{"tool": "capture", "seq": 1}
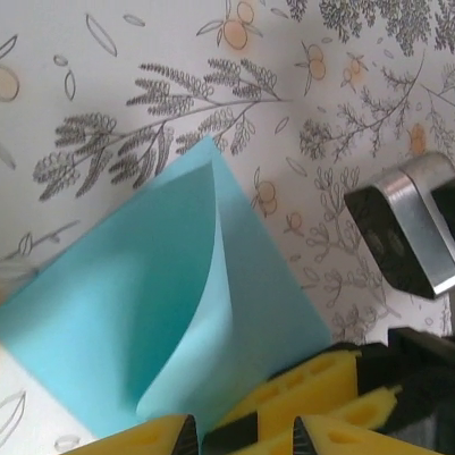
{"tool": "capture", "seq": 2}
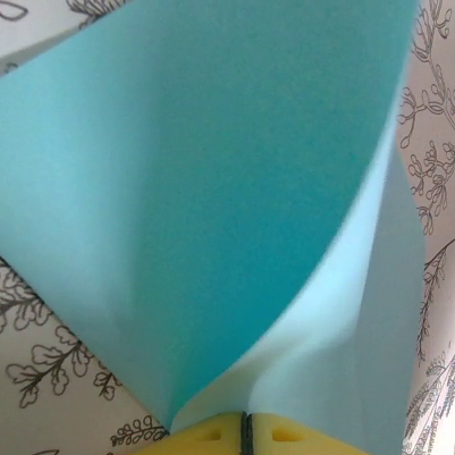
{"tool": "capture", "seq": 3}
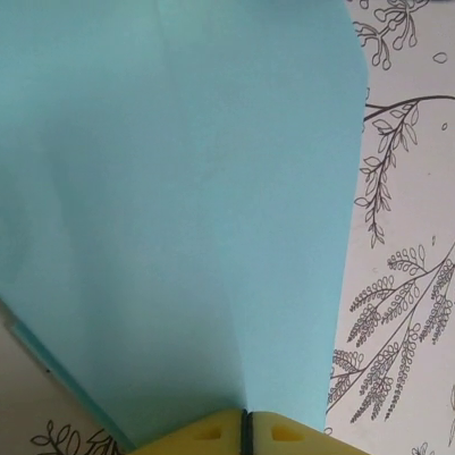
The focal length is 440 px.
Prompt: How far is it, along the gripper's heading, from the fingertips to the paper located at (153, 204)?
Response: 9 mm.

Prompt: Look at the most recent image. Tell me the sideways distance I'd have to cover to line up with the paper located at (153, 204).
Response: 17 mm left.

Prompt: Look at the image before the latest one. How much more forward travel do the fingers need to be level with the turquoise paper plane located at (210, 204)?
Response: 5 mm.

